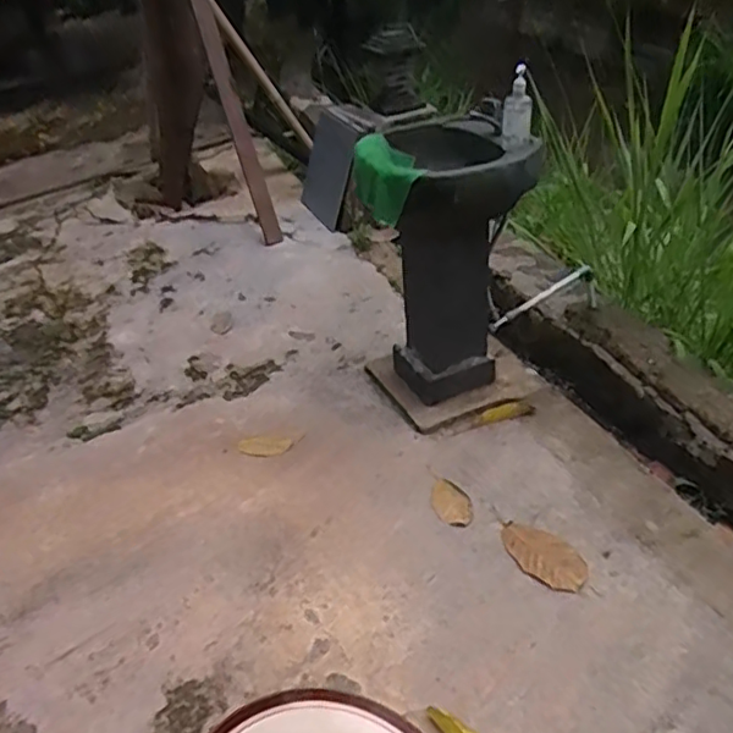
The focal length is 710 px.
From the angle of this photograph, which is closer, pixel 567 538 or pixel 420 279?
pixel 567 538

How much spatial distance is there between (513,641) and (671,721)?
1.094ft

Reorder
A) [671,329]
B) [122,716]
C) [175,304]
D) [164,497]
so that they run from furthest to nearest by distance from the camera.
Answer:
[175,304] → [671,329] → [164,497] → [122,716]

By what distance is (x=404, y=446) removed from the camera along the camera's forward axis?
2.101 meters

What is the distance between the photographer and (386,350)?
2.458m

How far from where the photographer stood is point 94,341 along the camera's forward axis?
8.852 ft

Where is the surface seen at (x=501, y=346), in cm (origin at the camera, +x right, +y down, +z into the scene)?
(44.9, -6.7, 234.7)

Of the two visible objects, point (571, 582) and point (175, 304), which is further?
point (175, 304)

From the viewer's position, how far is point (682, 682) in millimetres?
1446

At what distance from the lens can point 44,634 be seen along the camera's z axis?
5.513 ft

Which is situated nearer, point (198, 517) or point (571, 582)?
point (571, 582)

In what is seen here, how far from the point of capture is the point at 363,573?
177.9 centimetres

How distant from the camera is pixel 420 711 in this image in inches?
57.16

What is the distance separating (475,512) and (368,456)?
14.98 inches

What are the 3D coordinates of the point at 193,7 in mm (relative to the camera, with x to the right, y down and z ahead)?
(-606, -1256, 2470)

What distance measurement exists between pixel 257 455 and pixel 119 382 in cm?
68.9

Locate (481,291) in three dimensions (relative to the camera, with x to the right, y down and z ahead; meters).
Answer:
(0.337, -0.219, 2.056)

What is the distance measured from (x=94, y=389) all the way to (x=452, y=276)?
1.327 m

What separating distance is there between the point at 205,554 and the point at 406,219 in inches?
39.50

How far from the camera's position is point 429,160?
1899mm

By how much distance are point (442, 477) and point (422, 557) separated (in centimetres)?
27.4

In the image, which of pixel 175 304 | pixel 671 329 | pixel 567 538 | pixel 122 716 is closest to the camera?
pixel 122 716

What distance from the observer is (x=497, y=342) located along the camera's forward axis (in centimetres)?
234.9
